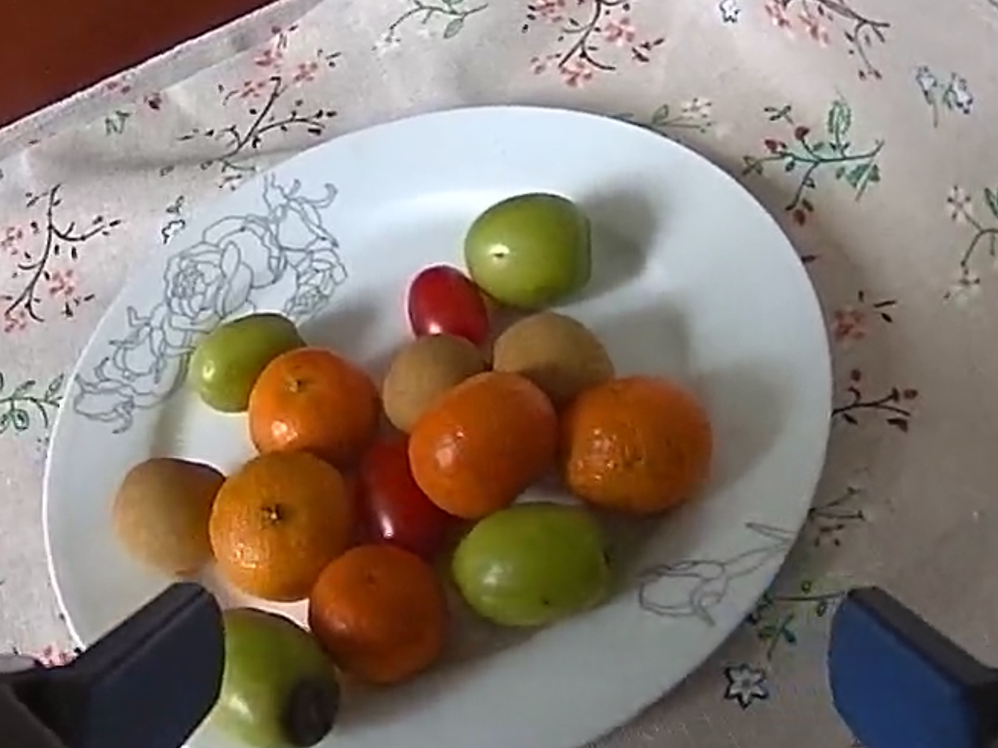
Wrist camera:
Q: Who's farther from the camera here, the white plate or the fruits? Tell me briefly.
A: The white plate, I'd say.
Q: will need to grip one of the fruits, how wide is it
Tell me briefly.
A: That'd be about 1.3 inches.
